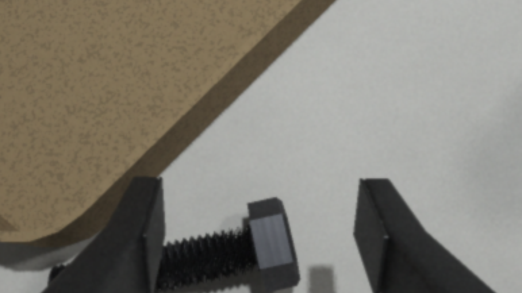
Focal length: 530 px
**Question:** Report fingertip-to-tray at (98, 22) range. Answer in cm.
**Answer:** 11.7

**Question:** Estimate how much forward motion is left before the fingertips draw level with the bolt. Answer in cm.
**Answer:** 2.7

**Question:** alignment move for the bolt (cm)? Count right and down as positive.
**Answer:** (-0.7, +3.4)

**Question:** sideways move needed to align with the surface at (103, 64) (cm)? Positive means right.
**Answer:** -5.7

